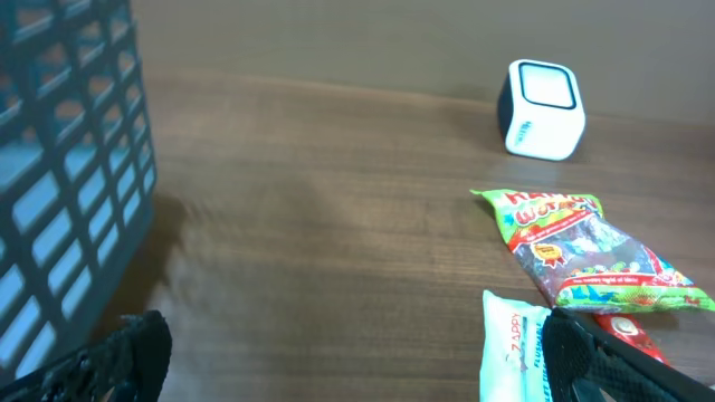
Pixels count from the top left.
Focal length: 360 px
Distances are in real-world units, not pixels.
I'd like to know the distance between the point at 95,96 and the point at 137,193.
8.7 cm
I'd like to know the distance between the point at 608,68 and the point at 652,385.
65.1 cm
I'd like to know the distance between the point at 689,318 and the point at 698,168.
32.2 cm
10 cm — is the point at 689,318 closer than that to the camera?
nope
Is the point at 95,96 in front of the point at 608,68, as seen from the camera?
yep
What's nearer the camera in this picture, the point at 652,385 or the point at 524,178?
the point at 652,385
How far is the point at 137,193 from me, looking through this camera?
26.4 cm
